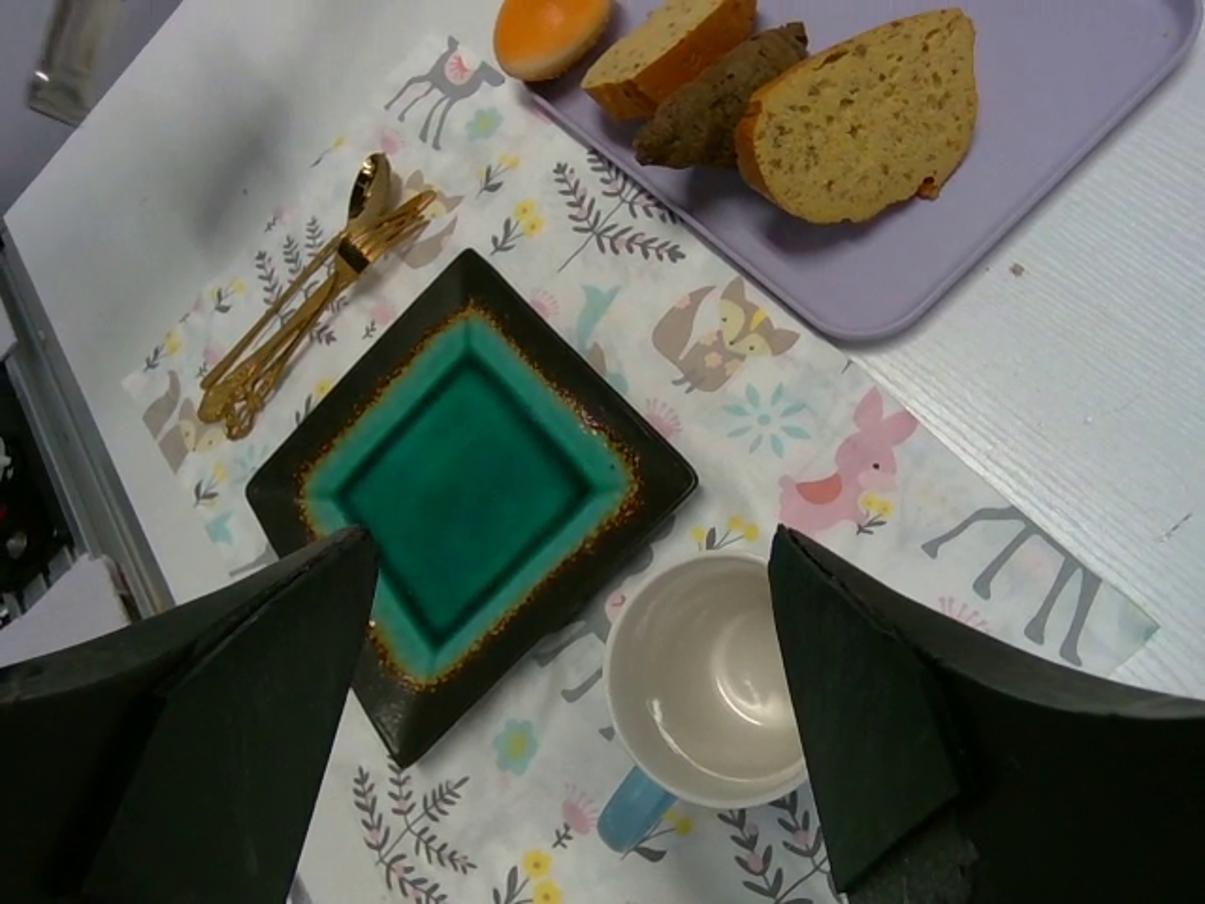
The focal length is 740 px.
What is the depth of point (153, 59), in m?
0.660
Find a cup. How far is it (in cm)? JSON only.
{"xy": [712, 682], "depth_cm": 28.5}
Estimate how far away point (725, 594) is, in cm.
27.2
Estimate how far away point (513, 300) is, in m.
0.414
